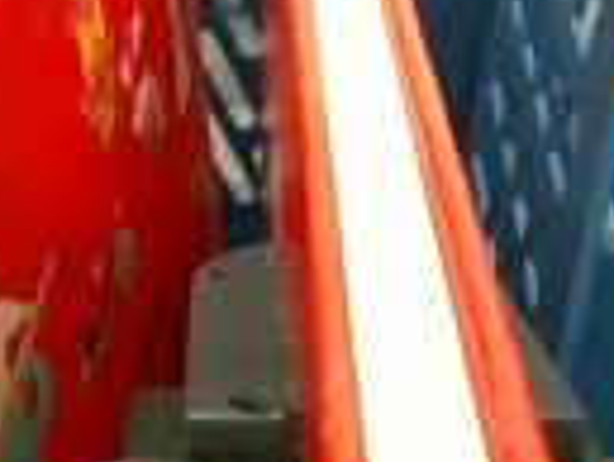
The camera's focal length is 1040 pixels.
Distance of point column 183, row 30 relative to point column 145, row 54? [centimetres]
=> 3.7 centimetres.
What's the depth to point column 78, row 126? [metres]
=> 0.126 metres.
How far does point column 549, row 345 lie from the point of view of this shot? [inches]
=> 5.7 inches.
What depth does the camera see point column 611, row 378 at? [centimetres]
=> 28.8 centimetres.
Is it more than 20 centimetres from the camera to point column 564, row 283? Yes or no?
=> No.
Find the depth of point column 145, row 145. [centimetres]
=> 16.2 centimetres.
